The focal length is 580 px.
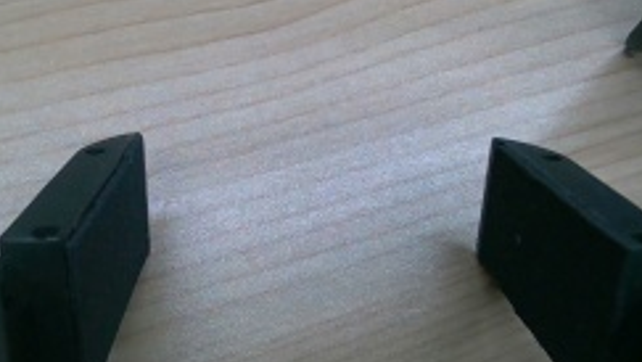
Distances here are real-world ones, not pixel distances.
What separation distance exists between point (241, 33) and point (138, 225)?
6.2 centimetres

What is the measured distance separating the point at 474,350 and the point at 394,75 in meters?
0.060

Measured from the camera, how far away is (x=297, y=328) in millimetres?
104

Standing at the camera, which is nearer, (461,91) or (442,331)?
(442,331)

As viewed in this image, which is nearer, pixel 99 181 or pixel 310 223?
pixel 99 181

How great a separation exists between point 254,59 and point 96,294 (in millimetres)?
73

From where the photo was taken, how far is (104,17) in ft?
0.425

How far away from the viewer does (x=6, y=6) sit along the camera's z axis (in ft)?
0.419

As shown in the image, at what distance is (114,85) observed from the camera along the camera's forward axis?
0.121 metres

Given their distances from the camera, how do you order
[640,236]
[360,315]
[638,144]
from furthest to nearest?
[638,144]
[360,315]
[640,236]

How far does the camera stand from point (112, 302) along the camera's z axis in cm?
7.5

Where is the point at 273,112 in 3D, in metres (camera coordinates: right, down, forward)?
(-0.011, -0.015, 0.123)

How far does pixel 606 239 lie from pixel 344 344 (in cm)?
4.9

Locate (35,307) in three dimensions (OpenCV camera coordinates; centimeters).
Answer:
(-3.3, 1.5, 6.4)

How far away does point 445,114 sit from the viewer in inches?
5.01

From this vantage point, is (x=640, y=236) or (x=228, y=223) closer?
(x=640, y=236)

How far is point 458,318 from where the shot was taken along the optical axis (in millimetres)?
108

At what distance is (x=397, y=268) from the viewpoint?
11.1cm

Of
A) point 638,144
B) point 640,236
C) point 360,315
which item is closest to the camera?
point 640,236

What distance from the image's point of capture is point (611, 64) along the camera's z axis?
0.453 ft

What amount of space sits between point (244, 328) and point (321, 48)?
2.57 inches

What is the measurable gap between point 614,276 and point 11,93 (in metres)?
0.115

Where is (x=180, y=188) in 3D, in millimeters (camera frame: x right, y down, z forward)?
(-28, 2, 113)
